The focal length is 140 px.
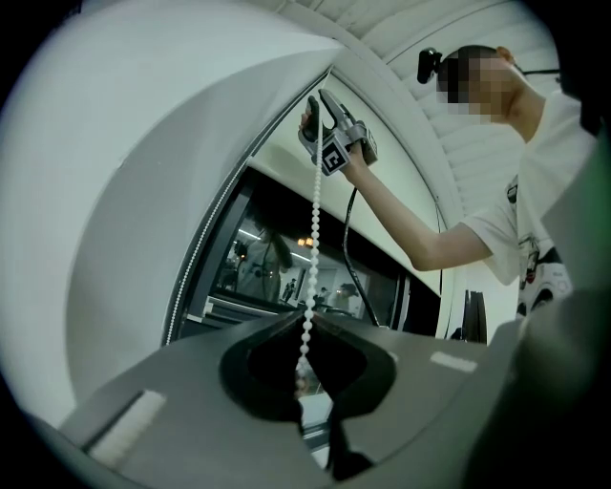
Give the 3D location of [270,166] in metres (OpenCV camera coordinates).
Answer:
(-0.079, -0.183, 0.316)

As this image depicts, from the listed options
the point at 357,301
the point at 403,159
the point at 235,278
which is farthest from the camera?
the point at 403,159

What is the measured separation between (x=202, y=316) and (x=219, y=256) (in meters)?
0.135

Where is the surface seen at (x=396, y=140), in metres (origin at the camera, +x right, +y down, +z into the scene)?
(0.743, -0.822, 0.895)

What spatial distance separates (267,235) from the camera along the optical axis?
363mm

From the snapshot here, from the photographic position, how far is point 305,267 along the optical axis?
1.330 feet

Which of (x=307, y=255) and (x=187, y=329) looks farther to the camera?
(x=307, y=255)

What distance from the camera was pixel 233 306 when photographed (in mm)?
293

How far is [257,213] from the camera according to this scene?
0.351 m

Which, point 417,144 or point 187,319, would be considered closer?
point 187,319

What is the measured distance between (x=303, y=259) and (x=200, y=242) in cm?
25.8

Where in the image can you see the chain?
(314, 221)

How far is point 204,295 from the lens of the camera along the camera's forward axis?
254 millimetres

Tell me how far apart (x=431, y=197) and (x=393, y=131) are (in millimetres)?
757

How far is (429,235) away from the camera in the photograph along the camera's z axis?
0.265 m

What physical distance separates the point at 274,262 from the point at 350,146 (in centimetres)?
31.8

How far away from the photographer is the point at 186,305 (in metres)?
0.229

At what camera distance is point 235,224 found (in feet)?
0.979
